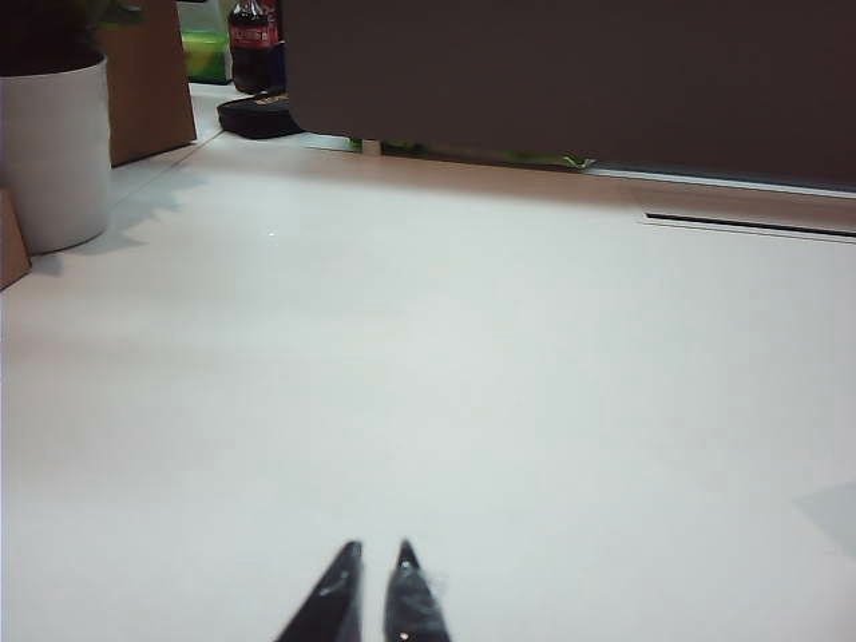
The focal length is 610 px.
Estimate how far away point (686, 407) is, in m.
0.370
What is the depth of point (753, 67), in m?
0.653
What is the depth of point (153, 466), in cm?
30.0
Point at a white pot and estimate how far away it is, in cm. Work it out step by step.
Pixel: (55, 121)
Edges: (54, 74), (54, 249)
Apparent span = 249 − 74 = 175 px
Physical span ≈ 13.3 cm
Distance from the camera = focal length × physical span ÷ apparent span = 610 × 13.3 ÷ 175 = 46.4 cm
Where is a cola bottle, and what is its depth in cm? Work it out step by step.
Pixel: (254, 30)
Edges: (230, 46), (273, 46)
Apparent span = 273 − 230 = 43 px
Physical span ≈ 6.8 cm
Distance from the camera = focal length × physical span ÷ apparent span = 610 × 6.8 ÷ 43 = 96.5 cm
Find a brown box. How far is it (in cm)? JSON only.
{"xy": [147, 79], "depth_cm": 65.0}
